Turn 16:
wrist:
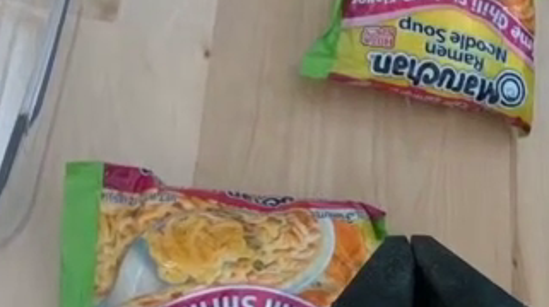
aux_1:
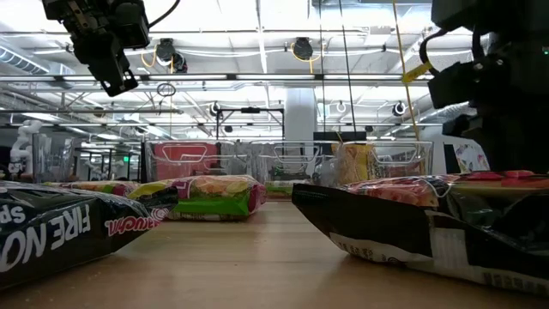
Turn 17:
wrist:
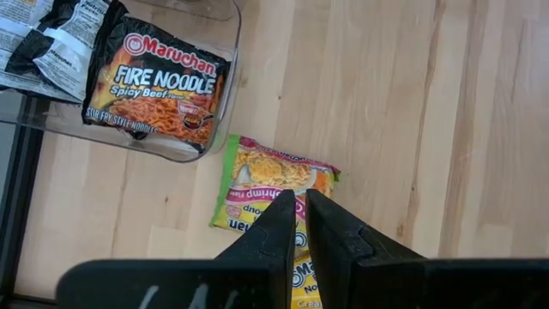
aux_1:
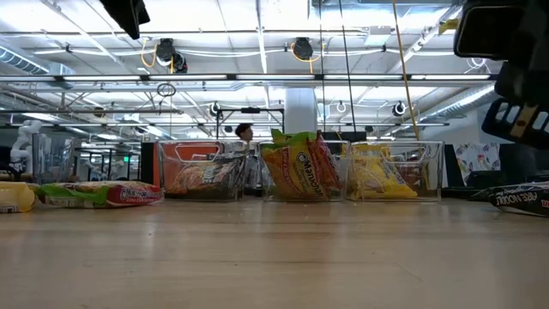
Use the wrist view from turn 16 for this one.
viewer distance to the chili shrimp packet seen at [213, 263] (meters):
0.24
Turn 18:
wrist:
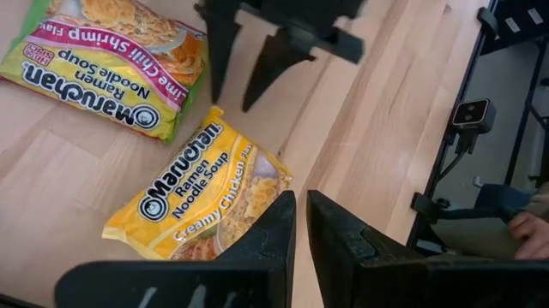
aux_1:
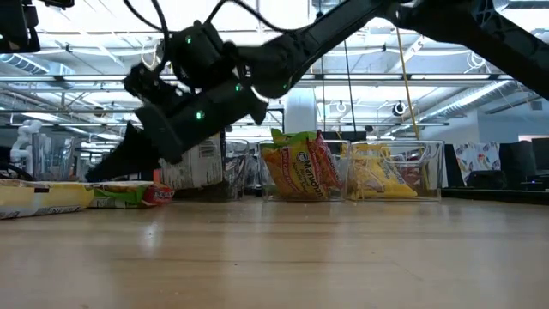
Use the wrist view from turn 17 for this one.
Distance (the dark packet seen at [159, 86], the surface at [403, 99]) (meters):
0.30
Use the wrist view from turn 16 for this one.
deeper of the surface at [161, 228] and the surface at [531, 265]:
surface at [531, 265]
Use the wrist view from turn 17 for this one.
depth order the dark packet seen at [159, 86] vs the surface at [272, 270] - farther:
dark packet seen at [159, 86]
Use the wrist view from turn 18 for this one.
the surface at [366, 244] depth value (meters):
0.06
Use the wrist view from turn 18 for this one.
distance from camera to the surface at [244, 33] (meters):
0.30
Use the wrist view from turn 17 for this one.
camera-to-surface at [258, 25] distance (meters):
0.37
